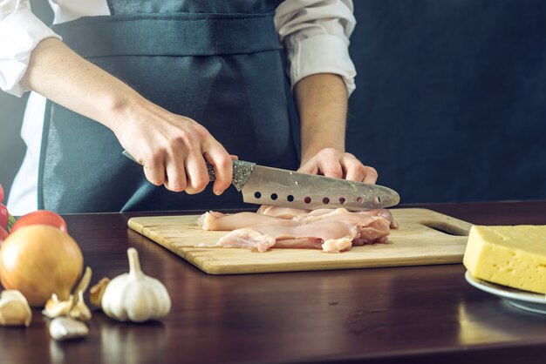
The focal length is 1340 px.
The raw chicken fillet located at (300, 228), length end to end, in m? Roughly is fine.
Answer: approximately 0.2 metres
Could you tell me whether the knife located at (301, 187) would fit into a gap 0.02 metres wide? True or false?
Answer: false
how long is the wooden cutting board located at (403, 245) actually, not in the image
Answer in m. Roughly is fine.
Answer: approximately 0.3 metres
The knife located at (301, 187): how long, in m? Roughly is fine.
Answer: approximately 0.3 metres
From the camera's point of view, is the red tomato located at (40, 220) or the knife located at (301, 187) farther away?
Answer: the knife
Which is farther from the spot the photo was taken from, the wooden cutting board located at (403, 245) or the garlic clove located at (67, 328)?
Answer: the wooden cutting board
